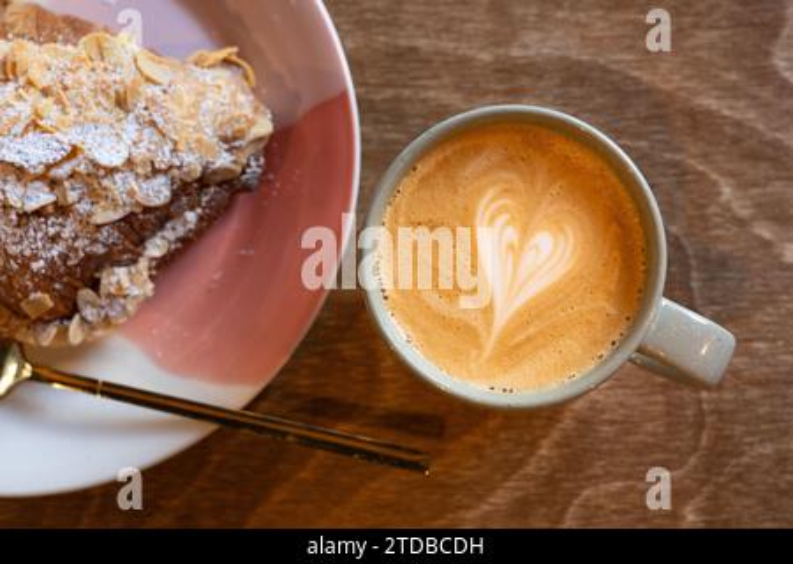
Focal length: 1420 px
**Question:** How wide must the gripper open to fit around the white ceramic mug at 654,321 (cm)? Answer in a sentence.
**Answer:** In reality, the white ceramic mug at 654,321 is 8.1 centimeters wide.

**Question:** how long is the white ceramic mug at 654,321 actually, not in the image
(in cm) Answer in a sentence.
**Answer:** At full length, the white ceramic mug at 654,321 measures close to 11.5 centimeters.

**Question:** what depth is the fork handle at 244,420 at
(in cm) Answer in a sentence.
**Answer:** The fork handle at 244,420 is at a depth of 45.6 centimeters.

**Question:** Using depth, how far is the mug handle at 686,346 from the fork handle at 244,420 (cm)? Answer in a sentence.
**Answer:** Measured in 3D, the distance from the mug handle at 686,346 to the fork handle at 244,420 is 14.1 centimeters.

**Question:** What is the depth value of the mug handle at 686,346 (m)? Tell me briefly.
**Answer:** The depth of the mug handle at 686,346 is 0.420 meters.

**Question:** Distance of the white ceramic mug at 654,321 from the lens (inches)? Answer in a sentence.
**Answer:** Looking through the camera, the white ceramic mug at 654,321 is about 16.5 inches away.

